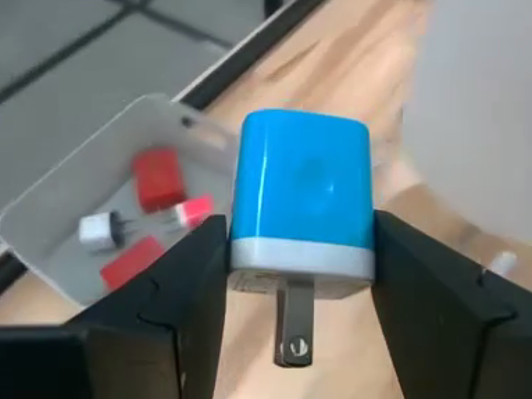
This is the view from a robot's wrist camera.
Scanning the photo from top to bottom, do you reach the prong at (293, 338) before the red plug block at (154, 164)? Answer: No.
To switch this shot from landscape to portrait, suppose you rotate it a quarter turn to the right, clockwise. Would the red plug block at (154, 164) then sit above or below the prong? Answer: Above.
If this photo were rotated 180 degrees, which would then sit nearer the bottom edge, the prong or the red plug block at (154, 164)? Answer: The red plug block.
If a robot told to pick up whichever of the prong or the red plug block at (154, 164) is on the left grabbed the wrong one, which did it grab? Answer: The prong.
Suppose someone insists the red plug block at (154, 164) is not farther from the camera than the prong. Are they right or wrong? Answer: Wrong.
Suppose you list the objects from nearest to farthest relative to the camera. Is the red plug block at (154, 164) listed later than the prong? Answer: Yes.
